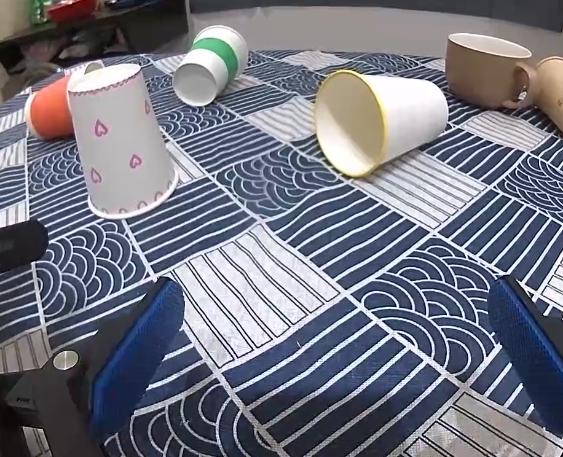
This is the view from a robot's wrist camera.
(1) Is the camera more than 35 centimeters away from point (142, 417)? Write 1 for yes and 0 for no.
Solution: 0
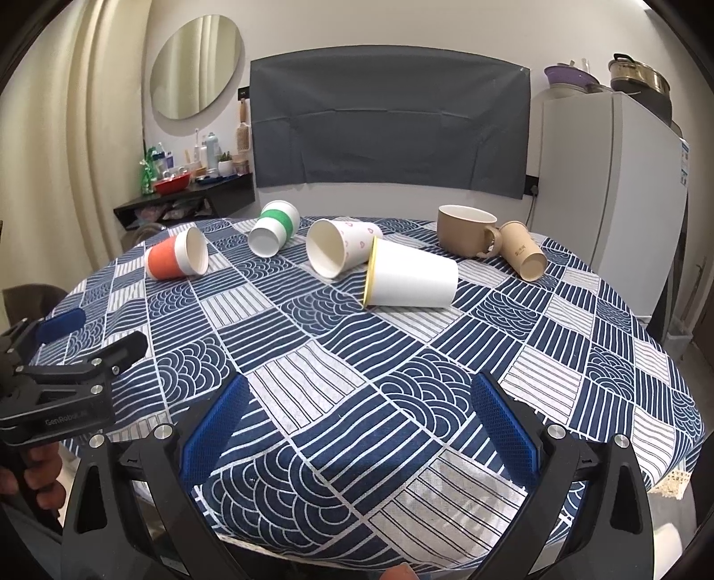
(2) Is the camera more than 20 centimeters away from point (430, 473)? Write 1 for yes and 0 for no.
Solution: 0
